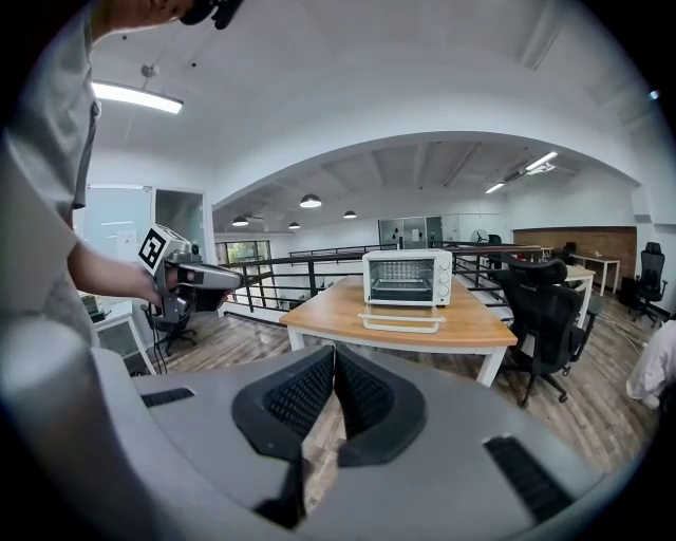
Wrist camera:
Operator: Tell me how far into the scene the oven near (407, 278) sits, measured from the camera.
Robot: 97cm.
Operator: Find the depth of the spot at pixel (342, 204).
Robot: 645cm.
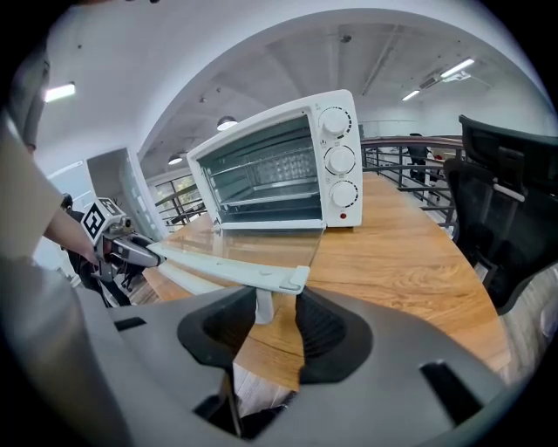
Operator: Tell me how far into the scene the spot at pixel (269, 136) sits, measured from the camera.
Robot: 28cm.
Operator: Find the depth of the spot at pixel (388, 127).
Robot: 398cm.
